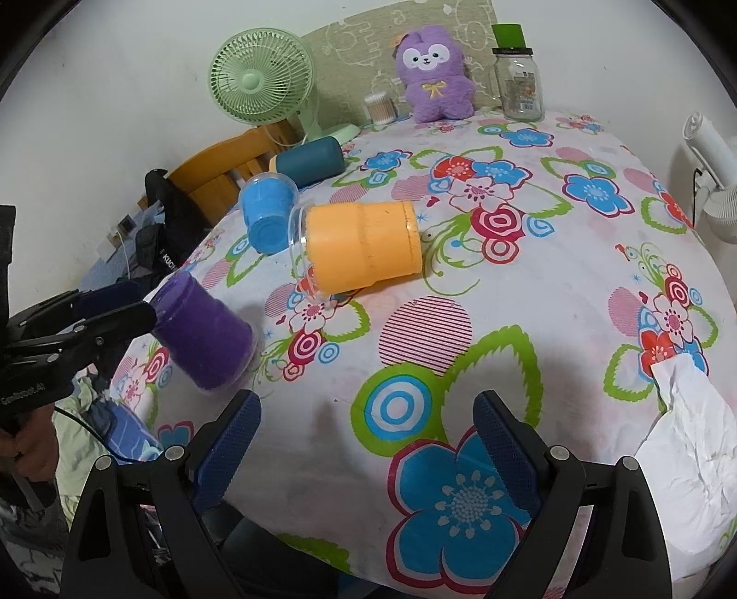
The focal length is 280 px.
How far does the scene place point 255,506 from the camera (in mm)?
135

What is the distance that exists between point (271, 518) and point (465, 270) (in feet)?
0.681

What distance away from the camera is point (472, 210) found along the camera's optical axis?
0.764 ft

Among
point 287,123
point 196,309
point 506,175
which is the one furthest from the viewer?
point 287,123

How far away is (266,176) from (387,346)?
25.1 cm

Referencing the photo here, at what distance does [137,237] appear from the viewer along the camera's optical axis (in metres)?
0.846

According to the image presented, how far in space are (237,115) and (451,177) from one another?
46.2 cm

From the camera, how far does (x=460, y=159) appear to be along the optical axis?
0.980 feet

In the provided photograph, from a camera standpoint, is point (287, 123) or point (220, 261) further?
point (287, 123)

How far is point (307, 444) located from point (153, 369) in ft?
0.799

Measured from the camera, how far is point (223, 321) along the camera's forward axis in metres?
0.185

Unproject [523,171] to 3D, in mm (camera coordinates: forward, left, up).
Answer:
(250, -174, 160)

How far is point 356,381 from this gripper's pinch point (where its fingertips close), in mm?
41

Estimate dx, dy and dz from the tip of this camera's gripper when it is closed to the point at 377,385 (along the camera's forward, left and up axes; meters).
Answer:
(0.034, -0.005, -0.005)

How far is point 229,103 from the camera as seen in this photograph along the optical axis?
0.399m

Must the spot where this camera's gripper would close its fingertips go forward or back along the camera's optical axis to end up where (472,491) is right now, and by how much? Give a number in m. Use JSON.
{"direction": "back", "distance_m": 0.021}

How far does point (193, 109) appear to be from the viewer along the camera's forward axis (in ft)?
1.961

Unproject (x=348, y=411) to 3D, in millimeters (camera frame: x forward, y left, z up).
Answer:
(158, 10, -56)

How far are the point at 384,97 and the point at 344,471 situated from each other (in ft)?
2.152

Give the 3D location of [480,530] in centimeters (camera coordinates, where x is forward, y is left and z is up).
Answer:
(9.5, -5.3, -9.9)

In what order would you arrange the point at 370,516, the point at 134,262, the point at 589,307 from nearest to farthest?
the point at 370,516 < the point at 589,307 < the point at 134,262

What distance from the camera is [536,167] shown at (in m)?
0.247

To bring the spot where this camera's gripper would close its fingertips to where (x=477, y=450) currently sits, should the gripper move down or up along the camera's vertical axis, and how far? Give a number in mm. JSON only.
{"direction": "down", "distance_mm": 30}

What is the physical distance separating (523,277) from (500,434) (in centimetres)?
12.5

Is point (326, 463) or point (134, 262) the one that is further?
point (134, 262)

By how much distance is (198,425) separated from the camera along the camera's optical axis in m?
0.187

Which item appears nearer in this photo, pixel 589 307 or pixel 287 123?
pixel 589 307
